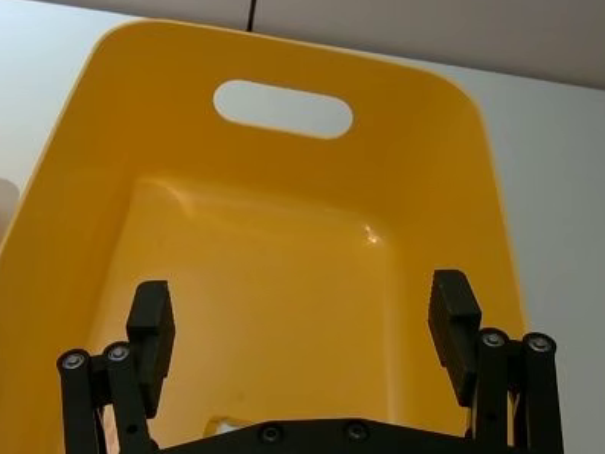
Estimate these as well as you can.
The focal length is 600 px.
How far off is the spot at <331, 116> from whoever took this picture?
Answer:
Roughly 468 mm.
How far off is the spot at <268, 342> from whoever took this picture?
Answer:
Roughly 328 mm.
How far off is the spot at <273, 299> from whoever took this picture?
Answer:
Roughly 345 mm.
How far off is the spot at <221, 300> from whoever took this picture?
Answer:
Roughly 338 mm.
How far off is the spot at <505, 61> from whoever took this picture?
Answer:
Roughly 532 mm.
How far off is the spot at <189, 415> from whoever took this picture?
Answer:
Roughly 295 mm.
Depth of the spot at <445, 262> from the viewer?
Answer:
Roughly 317 mm.
